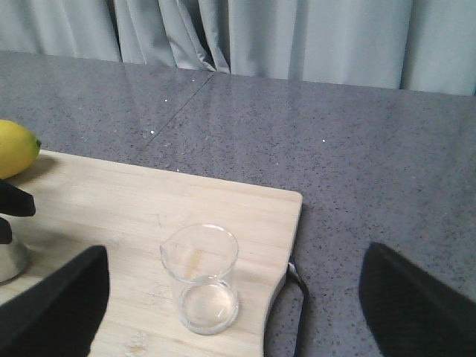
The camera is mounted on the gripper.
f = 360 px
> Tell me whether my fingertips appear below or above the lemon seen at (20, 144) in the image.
below
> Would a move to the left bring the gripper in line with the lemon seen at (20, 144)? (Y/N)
Y
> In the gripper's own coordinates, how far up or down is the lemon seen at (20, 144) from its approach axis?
35 mm down
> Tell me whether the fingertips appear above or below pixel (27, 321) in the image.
above
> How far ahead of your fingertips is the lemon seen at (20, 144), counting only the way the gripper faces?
261 mm
